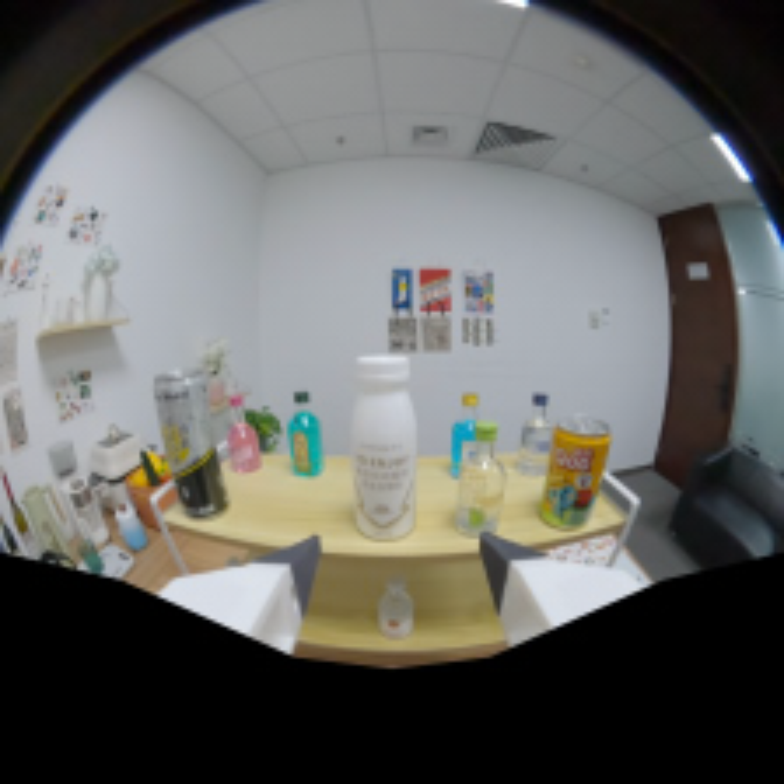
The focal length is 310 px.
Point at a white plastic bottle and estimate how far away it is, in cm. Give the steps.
Position in the image: (386, 421)
Endpoints: (351, 446), (414, 446)
Size in pixels = 414 - 351 = 63 px
Actual size ≈ 4.7 cm
Distance from the camera = focal length · actual size / size in pixels = 310 · 4.7 / 63 = 23.1 cm
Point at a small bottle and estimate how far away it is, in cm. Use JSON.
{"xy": [484, 481], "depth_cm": 22.4}
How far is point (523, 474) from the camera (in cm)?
33.9
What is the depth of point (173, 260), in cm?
102.6
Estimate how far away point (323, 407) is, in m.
2.140
